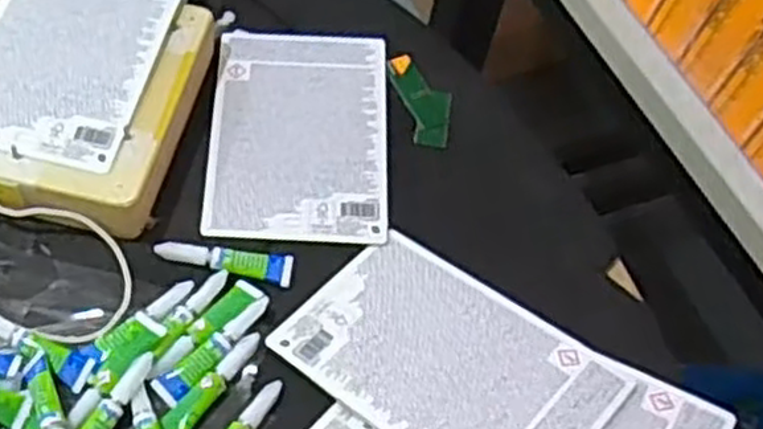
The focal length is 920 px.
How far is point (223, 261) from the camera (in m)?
0.553
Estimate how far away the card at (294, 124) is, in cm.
61.4
